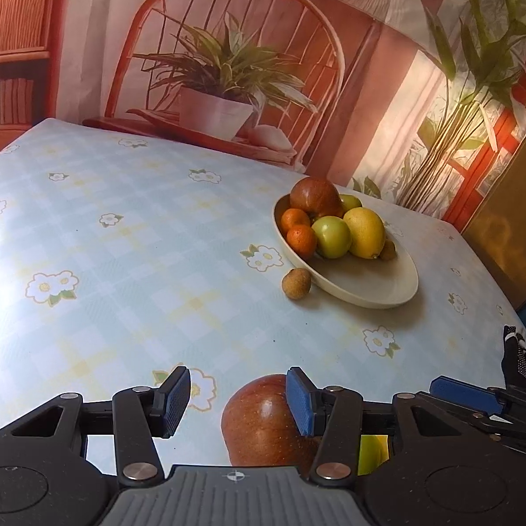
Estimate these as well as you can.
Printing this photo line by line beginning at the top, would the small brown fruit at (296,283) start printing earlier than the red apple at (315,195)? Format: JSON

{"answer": "no"}

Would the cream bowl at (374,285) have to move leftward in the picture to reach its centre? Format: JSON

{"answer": "yes"}

